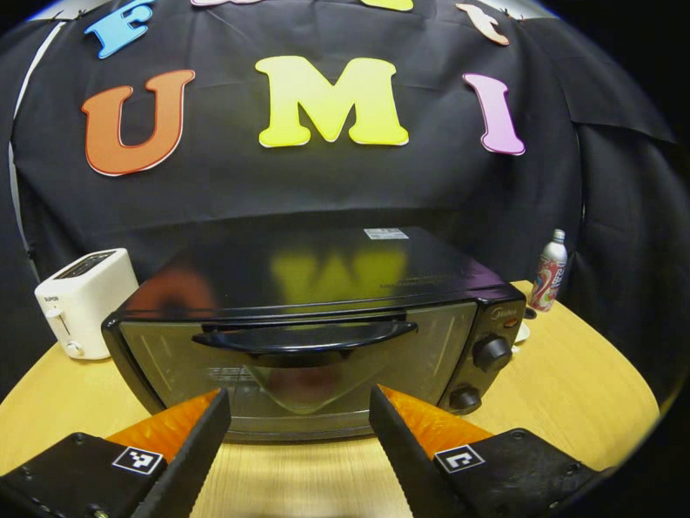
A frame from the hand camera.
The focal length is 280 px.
Answer this for the image: the spot at (307, 161) closer to the camera than the black electric oven near (308, 333)? -> No.
Answer this for the image: the spot at (120, 393) closer to the camera than the white toaster near (86, 301)? -> Yes.
Answer this for the image: the spot at (196, 458) closer to the camera than the spot at (245, 122)? -> Yes.
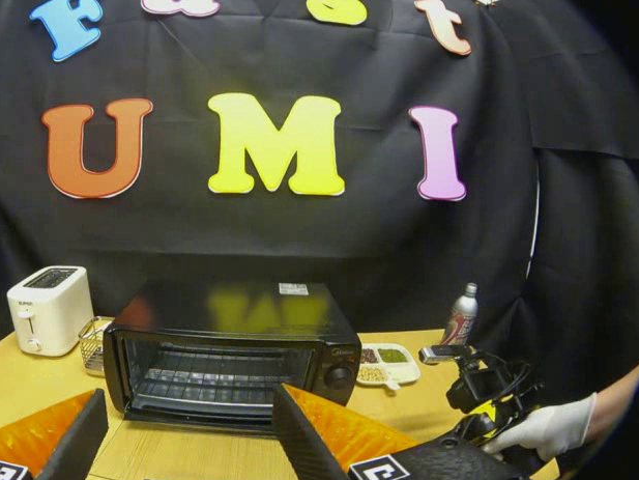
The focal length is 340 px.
Answer this for the image: the spot at (373, 458) closer to the camera than the white toaster near (50, 308)? -> Yes.
Answer this for the image: the spot at (115, 179) closer to the camera than the spot at (420, 401)? -> No.
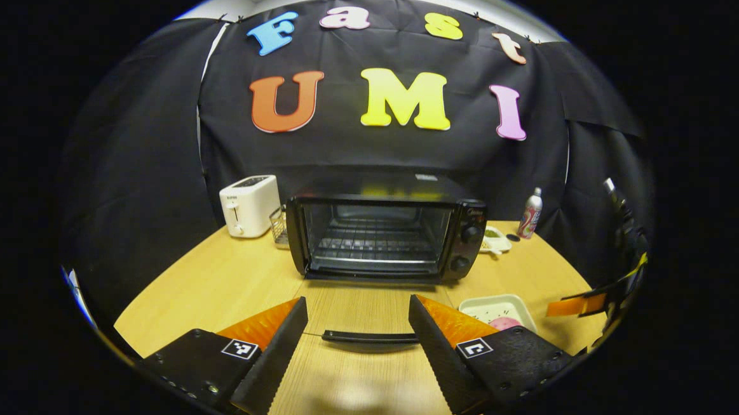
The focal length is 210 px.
Answer this for the image: the bench near (223, 282) closer to the camera than the spot at (311, 132)? -> Yes.
Answer this for the image: the spot at (459, 214) closer to the camera than the spot at (497, 145)? -> Yes.
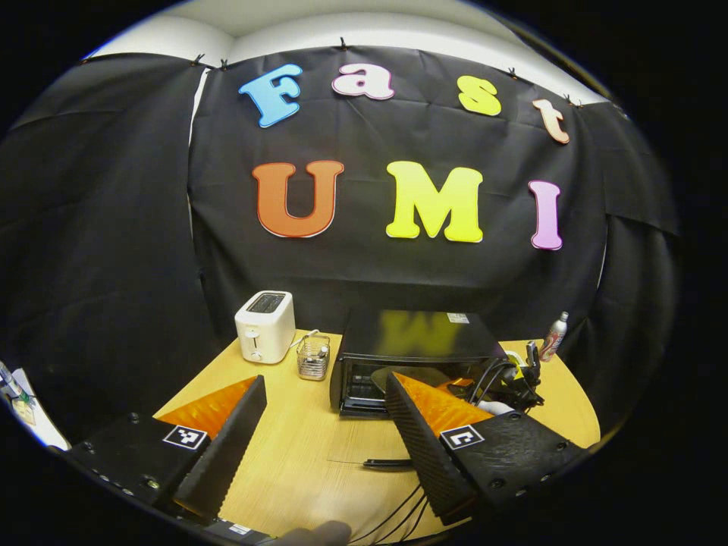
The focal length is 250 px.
Answer this for the image: the black electric oven near (413, 337) closer to the camera than the white toaster near (265, 326)? -> Yes.
Answer this for the image: the wooden table near (303, 455) closer to the camera than the spot at (189, 263)? -> Yes.
